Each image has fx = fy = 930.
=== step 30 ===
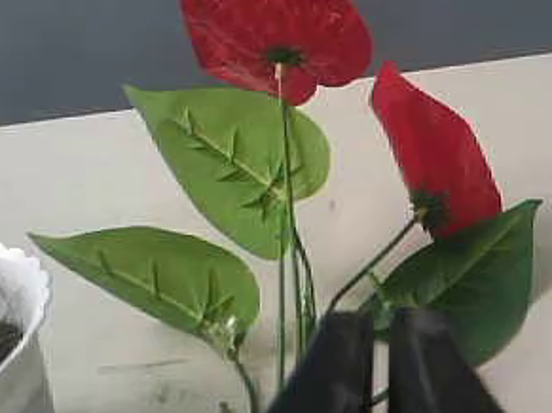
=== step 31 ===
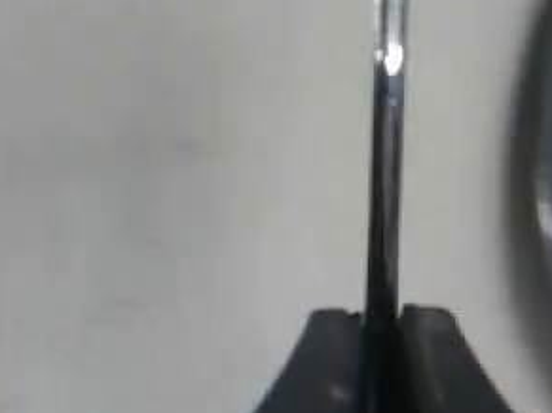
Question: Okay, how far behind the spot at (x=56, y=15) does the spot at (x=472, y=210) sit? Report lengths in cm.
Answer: 3.4

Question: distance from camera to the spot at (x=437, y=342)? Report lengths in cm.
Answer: 10.6

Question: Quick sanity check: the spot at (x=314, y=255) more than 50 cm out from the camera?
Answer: no

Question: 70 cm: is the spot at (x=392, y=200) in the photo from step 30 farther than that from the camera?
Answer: no

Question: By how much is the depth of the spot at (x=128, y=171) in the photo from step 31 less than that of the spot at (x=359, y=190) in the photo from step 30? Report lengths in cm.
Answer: 33.3

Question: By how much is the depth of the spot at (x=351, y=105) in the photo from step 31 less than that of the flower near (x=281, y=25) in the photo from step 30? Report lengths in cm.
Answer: 21.7

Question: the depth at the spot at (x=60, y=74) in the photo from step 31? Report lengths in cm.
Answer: 21.7

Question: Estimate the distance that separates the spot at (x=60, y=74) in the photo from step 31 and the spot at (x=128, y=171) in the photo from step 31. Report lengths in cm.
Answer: 2.7

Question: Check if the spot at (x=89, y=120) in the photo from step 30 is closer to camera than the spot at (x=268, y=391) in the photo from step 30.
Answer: no

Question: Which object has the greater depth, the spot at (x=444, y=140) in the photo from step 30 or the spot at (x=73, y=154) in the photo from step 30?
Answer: spot at (x=73, y=154) in the photo from step 30

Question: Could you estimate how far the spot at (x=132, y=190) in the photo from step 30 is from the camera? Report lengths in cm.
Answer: 61.7

